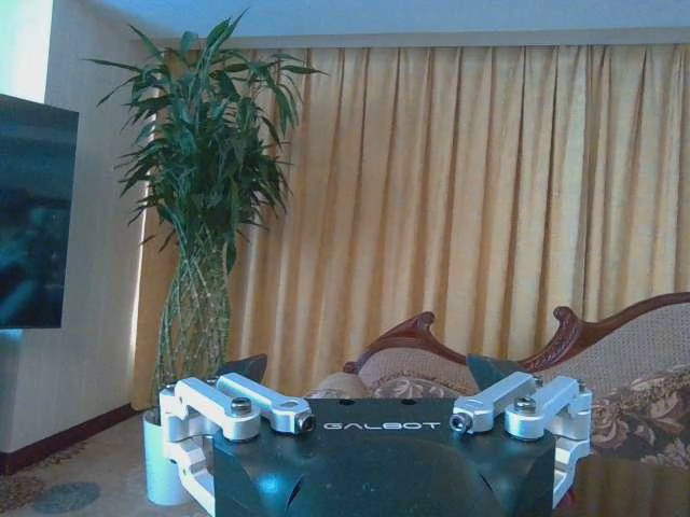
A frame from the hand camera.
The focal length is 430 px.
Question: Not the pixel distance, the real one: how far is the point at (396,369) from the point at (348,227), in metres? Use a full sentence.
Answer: The distance from the point at (396,369) to the point at (348,227) is 1.00 m.

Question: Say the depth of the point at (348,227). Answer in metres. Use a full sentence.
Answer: From the viewpoint of this photo, the point at (348,227) is 2.47 m away.

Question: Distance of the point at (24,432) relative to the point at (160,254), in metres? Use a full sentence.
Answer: The segment joining the point at (160,254) and the point at (24,432) has a length of 1.13 m.

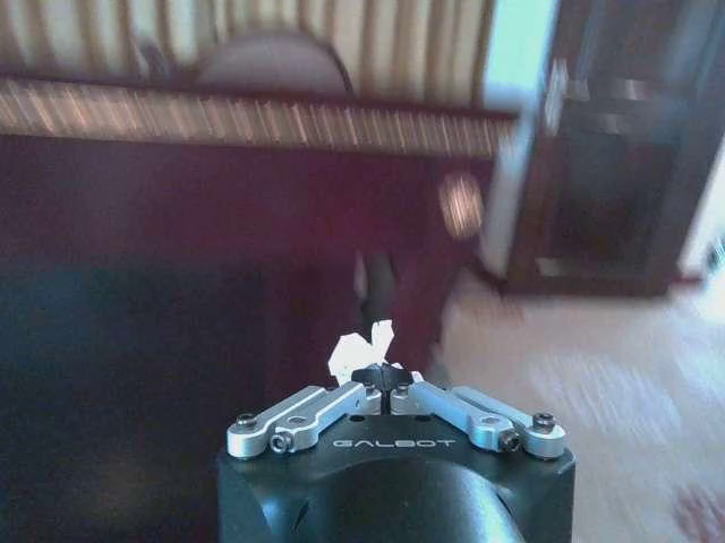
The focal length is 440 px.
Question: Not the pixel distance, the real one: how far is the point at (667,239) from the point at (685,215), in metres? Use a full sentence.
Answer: The distance from the point at (667,239) to the point at (685,215) is 0.13 m.

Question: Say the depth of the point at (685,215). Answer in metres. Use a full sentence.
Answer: From the viewpoint of this photo, the point at (685,215) is 2.04 m away.

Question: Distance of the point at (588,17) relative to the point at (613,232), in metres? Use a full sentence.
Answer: The segment joining the point at (613,232) and the point at (588,17) has a length of 0.92 m.

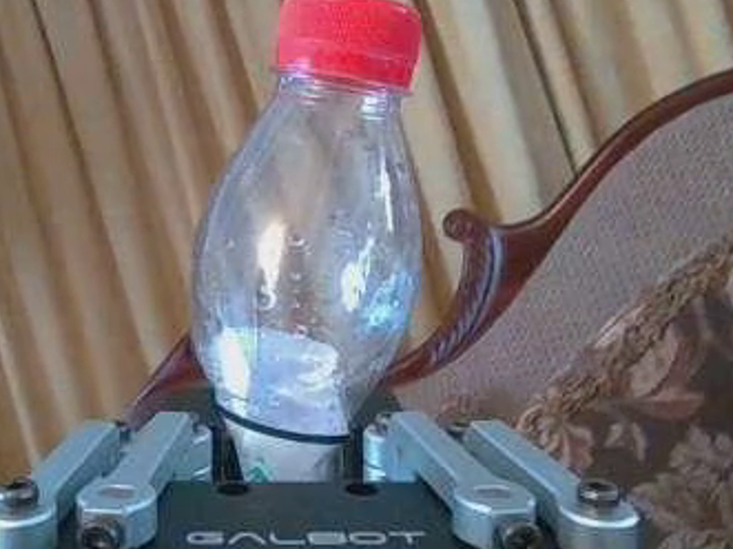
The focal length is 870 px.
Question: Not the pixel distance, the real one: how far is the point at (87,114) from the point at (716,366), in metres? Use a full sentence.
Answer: The distance from the point at (87,114) to the point at (716,366) is 1.73 m.

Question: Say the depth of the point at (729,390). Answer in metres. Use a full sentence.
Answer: From the viewpoint of this photo, the point at (729,390) is 1.34 m away.

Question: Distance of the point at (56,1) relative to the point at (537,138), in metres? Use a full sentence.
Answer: The segment joining the point at (537,138) and the point at (56,1) has a length of 1.36 m.

